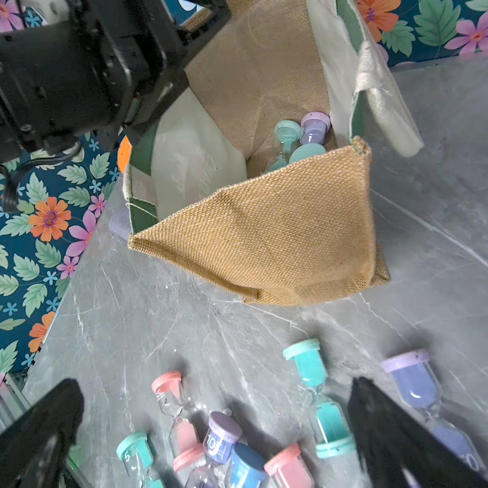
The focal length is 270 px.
In which lateral direction, left or right, does the canvas bag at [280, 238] sit relative to the gripper? Answer in JSON.
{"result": "right"}

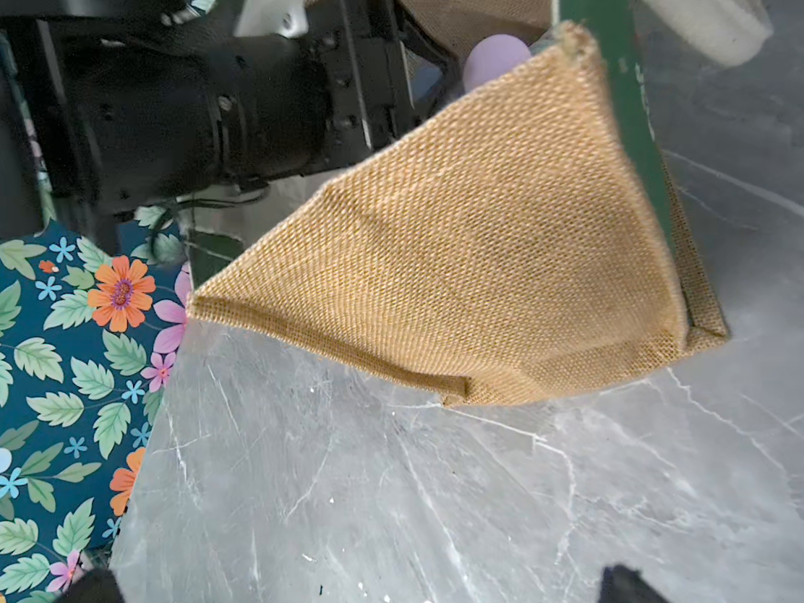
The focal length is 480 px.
In which lateral direction, left or right, does the canvas bag at [489, 267] sit relative to the gripper? Answer in JSON.
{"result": "right"}

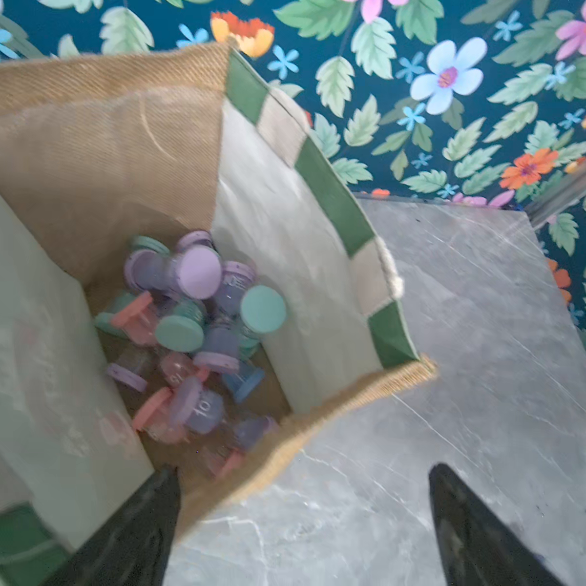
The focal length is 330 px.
In which lateral direction, left or right, does the canvas bag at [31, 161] sit relative to the gripper? Answer in JSON.
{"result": "left"}

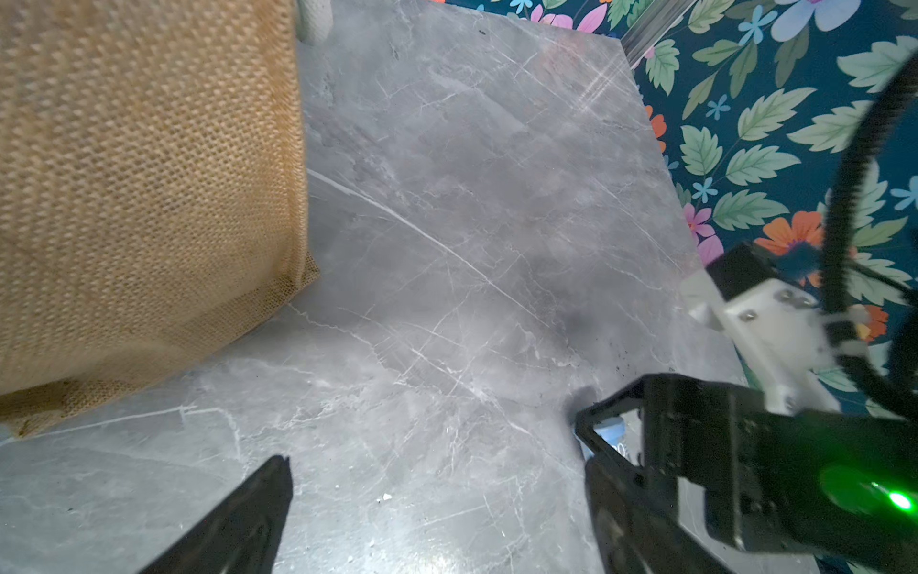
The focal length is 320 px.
In which lateral direction, left or right, does the tan jute canvas bag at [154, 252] sit relative to the gripper? Answer in JSON.
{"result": "left"}

